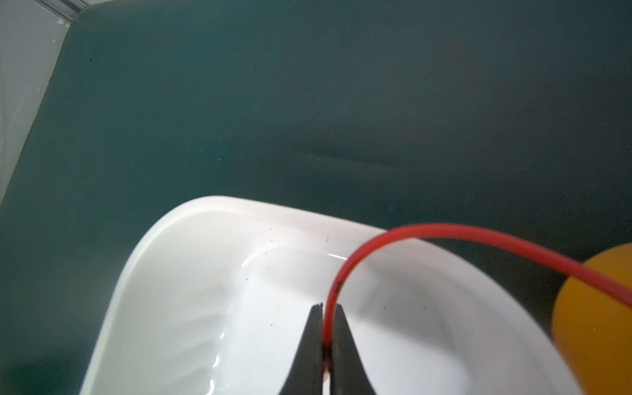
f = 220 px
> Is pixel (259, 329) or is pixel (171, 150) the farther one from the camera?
pixel (171, 150)
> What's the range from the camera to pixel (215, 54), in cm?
20.2 cm
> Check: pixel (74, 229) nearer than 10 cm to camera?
no
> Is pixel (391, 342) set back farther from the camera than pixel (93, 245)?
no
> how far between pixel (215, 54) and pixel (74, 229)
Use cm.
21.3 cm
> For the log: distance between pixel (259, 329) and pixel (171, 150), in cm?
16.0 cm
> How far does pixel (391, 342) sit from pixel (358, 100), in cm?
13.2 cm
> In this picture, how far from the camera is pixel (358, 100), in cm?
14.6 cm
